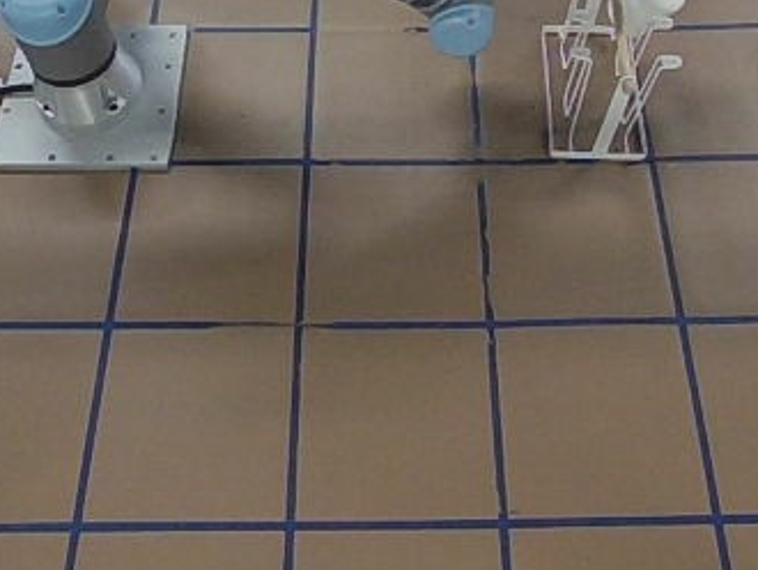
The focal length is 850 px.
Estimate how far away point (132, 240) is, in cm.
112.5
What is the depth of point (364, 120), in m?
1.220
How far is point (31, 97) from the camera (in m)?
1.205
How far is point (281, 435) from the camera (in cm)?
99.5
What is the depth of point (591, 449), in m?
0.982
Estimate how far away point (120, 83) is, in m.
1.167
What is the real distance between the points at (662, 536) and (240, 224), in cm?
63.9
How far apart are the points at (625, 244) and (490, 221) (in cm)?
18.0
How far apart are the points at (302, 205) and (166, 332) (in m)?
0.241
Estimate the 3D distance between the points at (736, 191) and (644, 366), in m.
0.292
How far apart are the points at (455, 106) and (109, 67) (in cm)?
48.2
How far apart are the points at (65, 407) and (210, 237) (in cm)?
27.3
